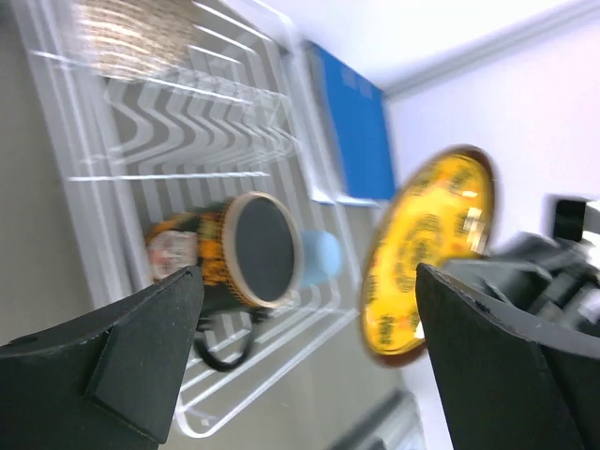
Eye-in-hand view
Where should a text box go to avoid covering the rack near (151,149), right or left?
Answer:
right
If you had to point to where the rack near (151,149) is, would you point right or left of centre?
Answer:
left
